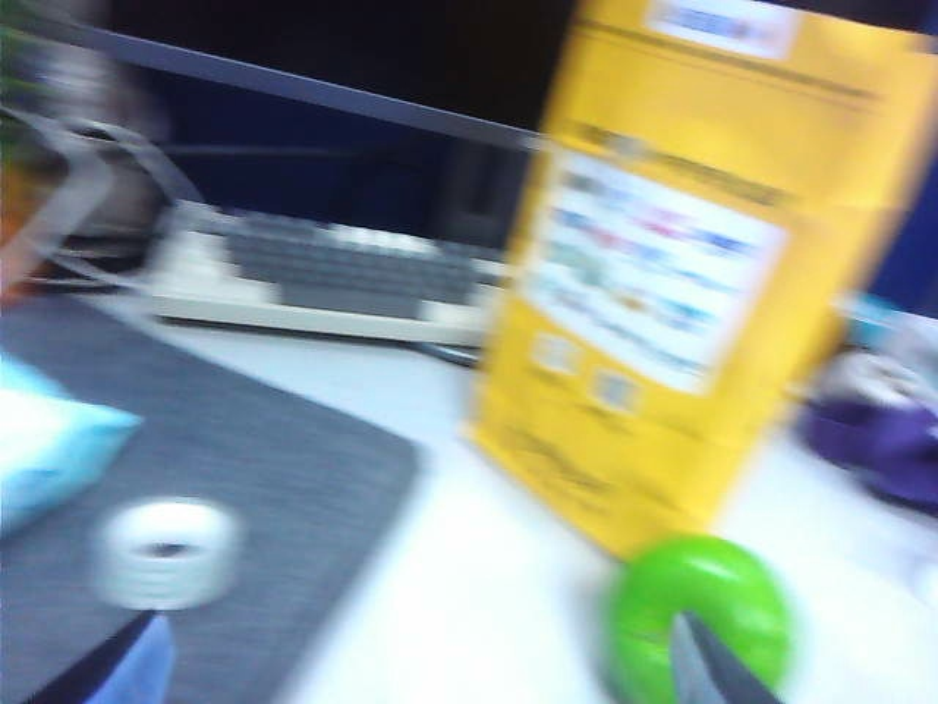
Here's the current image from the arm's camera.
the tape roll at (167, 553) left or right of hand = left
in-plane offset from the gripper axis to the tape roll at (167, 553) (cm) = 11.4 to the left, then 11.5 down
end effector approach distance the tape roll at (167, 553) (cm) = 12.5
